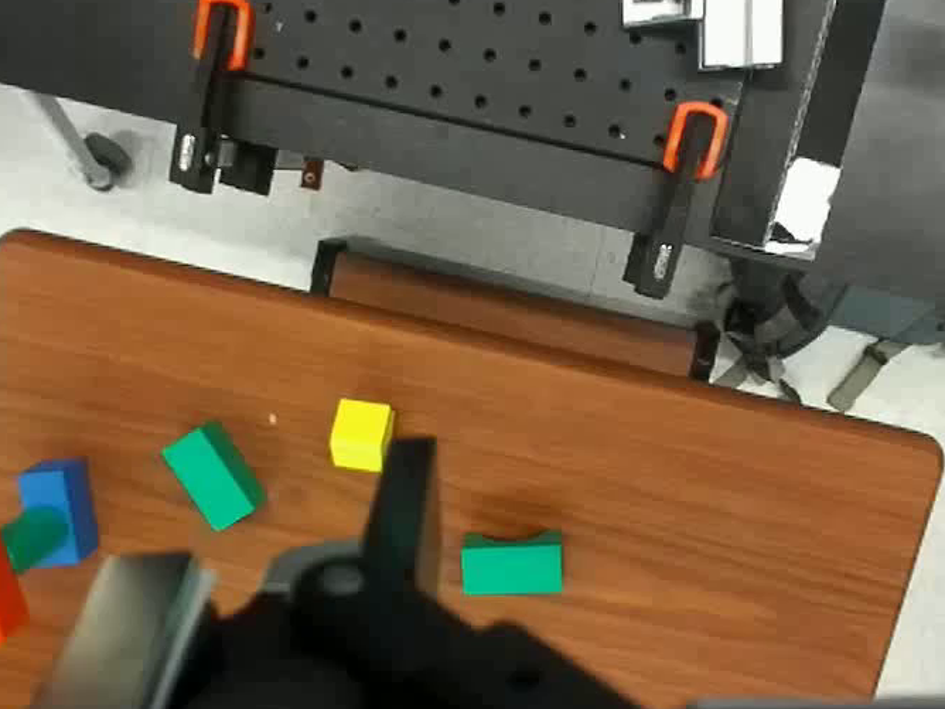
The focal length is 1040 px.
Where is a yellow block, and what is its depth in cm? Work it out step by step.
Position in the image: (361, 436)
Edge pixels: (355, 472), (367, 401)
Apparent size = √((367 − 355)² + (472 − 401)²) = 72 px
Real size ≈ 4.3 cm
Depth = focal length × real size ÷ apparent size = 1040 × 4.3 ÷ 72 = 62.1 cm
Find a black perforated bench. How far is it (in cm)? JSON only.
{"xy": [436, 30], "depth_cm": 57.2}
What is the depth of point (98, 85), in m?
0.603
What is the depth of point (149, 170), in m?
1.375
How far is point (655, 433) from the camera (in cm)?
62.8
